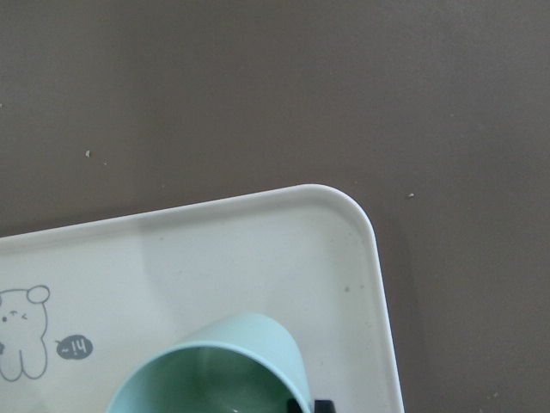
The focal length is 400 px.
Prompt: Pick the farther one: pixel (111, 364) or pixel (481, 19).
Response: pixel (111, 364)

